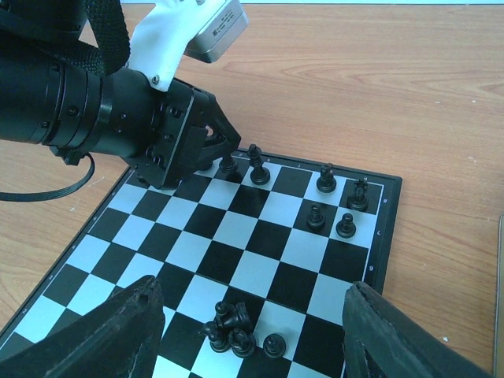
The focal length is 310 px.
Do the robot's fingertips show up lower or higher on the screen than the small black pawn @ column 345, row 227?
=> lower
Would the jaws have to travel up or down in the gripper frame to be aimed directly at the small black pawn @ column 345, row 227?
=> down
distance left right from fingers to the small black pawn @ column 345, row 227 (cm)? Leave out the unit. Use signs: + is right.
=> +7.2
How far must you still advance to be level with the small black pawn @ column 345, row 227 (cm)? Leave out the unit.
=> 13.6
